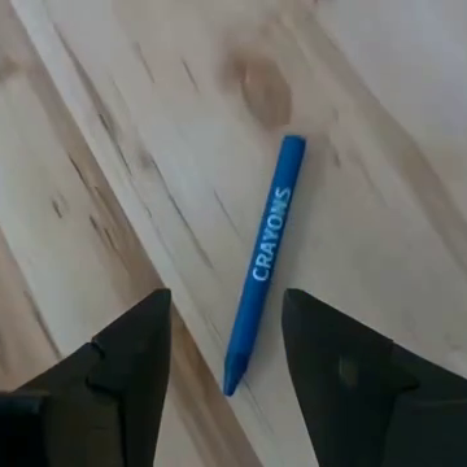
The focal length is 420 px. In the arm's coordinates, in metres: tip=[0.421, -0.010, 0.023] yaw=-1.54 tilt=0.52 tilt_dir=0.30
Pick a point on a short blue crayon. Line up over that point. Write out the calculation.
Short blue crayon: pixel (266, 265)
Where the gripper would land: (241, 308)
Gap right in the picture ≈ 0.008 m
Gap up in the picture ≈ 0.014 m
Picture right, in the arm's axes = (cos(yaw), sin(yaw)) = (cos(-1.54), sin(-1.54)) = (0.031, -1.000)
Picture up, in the arm's axes = (-sin(yaw), cos(yaw)) = (1.000, 0.031)
Move = gap right × picture right + gap up × picture up = 0.008 × (0.031, -1.000) + 0.014 × (1.000, 0.031) = (0.014, -0.008) m
Goal = tip + move = (0.421, -0.010) + (0.014, -0.008) = (0.435, -0.018) m
Length of the move = √(0.014² + (-0.008)²) = 0.016 m
Already lined up (within 0.02 m)? 0.016 < 0.02, so yes
